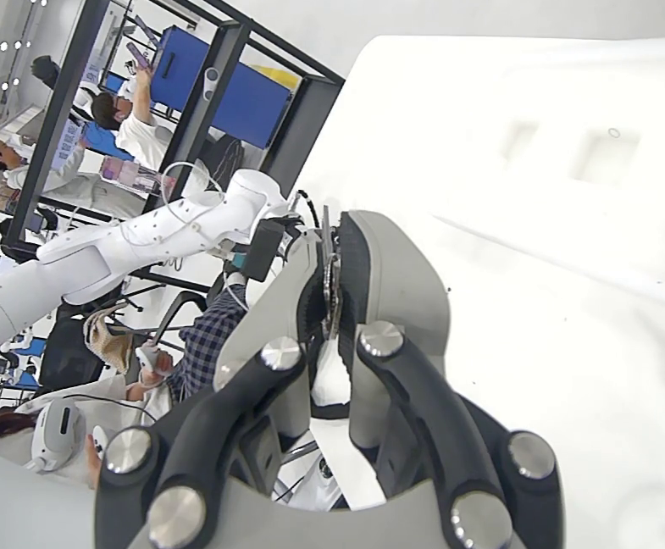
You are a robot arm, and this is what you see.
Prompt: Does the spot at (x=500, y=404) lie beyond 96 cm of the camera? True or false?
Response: false

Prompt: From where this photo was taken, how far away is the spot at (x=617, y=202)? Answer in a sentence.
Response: The photo places the spot at (x=617, y=202) at a depth of 31.7 cm.

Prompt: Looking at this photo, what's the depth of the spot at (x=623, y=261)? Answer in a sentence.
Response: The z-distance from the camera to the spot at (x=623, y=261) is 30.2 cm.

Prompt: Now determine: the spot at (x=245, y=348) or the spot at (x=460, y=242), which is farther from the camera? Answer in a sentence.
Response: Of the spot at (x=245, y=348) and the spot at (x=460, y=242), the camera is farther from the spot at (x=460, y=242).

